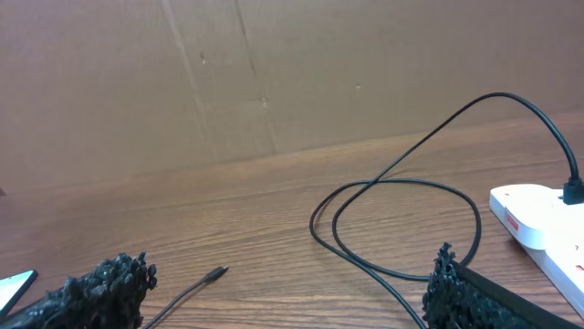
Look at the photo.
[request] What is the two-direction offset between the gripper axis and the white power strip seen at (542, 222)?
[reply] Shift 8.7 in right and 3.2 in down.
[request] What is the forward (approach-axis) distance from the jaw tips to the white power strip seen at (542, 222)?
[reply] Approx. 5.6 in.
